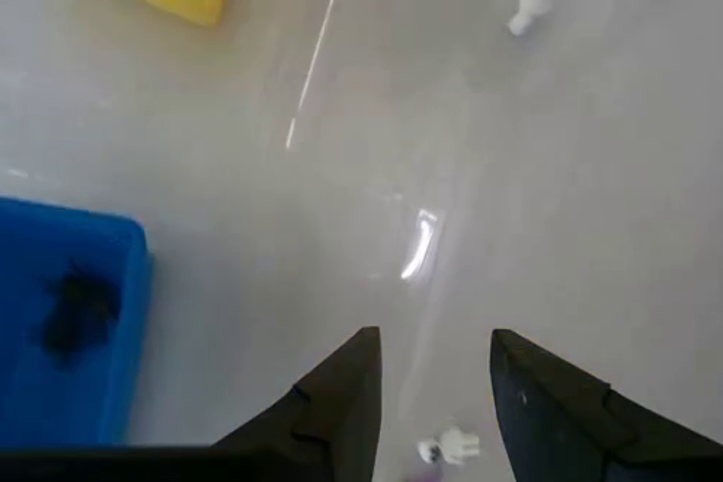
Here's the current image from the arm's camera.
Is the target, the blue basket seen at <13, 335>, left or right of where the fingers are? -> Left.
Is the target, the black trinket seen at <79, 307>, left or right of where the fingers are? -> Left.
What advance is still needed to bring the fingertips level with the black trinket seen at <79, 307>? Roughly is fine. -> About 5 inches.
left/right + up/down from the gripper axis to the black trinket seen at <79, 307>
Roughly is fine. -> Left 7 inches, down 2 inches.
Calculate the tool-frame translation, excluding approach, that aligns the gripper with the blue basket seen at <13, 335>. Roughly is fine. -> Left 8 inches, down 2 inches.
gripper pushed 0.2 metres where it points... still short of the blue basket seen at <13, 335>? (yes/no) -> No.
